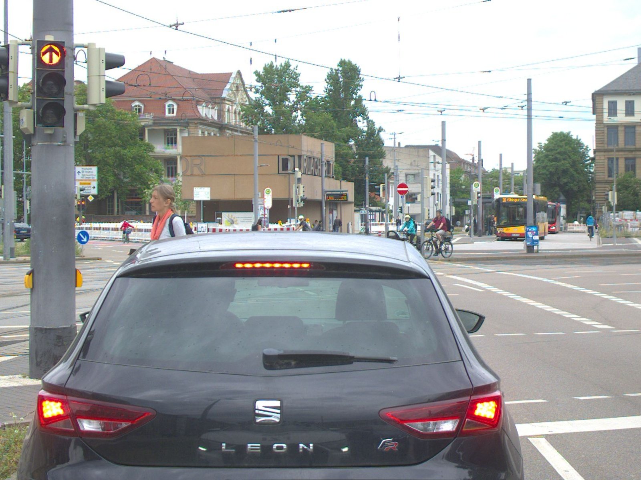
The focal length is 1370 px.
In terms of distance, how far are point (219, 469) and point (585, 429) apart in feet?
21.2

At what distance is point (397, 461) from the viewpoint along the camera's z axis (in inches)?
164

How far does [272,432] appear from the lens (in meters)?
4.17

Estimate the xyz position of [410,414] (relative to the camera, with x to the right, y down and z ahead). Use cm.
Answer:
(27, 52, 411)

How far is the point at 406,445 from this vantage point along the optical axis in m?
4.27

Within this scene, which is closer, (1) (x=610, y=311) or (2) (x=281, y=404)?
(2) (x=281, y=404)

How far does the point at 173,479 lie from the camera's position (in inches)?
165

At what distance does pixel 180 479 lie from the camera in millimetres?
4232

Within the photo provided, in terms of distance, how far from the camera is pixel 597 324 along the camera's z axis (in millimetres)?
21187

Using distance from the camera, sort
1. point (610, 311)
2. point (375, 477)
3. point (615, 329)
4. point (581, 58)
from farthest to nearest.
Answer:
point (581, 58) > point (610, 311) > point (615, 329) > point (375, 477)

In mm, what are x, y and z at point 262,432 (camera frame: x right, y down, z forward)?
(-177, 582, 4178)

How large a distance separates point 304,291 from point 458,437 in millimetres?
798

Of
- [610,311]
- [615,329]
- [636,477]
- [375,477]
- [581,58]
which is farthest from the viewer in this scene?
[581,58]

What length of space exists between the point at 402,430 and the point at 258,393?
463mm

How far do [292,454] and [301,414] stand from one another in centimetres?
12

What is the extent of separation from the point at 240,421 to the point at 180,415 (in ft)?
0.62

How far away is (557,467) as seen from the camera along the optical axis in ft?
28.2

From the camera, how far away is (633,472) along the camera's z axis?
845cm

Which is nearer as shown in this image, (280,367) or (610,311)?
(280,367)

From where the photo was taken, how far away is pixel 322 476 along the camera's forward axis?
4186mm

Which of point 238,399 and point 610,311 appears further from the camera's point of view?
point 610,311

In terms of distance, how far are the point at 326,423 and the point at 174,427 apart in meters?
0.46

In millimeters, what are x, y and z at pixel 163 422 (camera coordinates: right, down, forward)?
(-477, 551, 4176)
